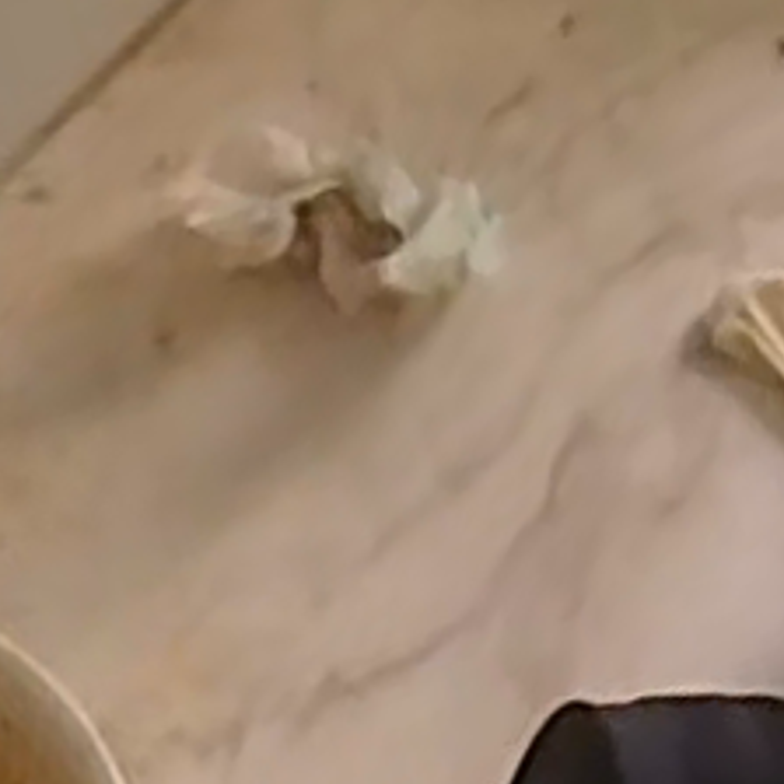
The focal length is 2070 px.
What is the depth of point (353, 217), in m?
0.585
